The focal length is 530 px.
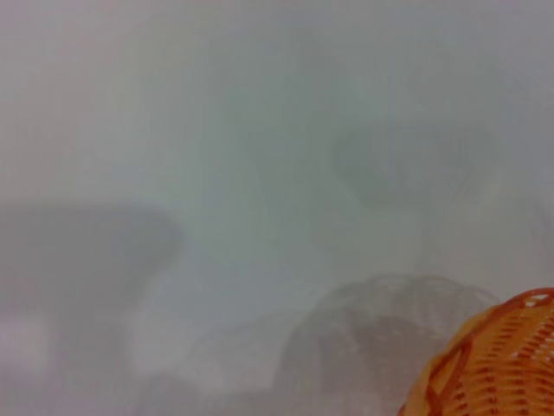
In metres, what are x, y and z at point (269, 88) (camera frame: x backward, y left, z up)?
(-0.306, 0.001, 0.070)

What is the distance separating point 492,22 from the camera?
383 mm

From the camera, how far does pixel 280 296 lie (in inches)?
10.61

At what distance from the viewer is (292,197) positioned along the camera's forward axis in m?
0.289

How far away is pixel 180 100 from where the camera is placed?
11.26 inches

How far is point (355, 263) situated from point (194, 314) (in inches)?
3.65

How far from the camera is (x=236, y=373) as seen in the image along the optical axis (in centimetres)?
25.1

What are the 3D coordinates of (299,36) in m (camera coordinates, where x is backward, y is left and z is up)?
(-0.325, -0.017, 0.106)

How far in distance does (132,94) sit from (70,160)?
4.9cm

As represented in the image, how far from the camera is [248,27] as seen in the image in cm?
31.5

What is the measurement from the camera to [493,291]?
31.1 centimetres

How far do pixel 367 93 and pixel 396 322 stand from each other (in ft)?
0.460

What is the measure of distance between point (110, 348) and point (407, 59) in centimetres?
25.2

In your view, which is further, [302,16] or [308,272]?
[302,16]

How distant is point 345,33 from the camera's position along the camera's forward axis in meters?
0.338

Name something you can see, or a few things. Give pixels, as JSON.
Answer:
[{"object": "basket", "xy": [502, 365]}]
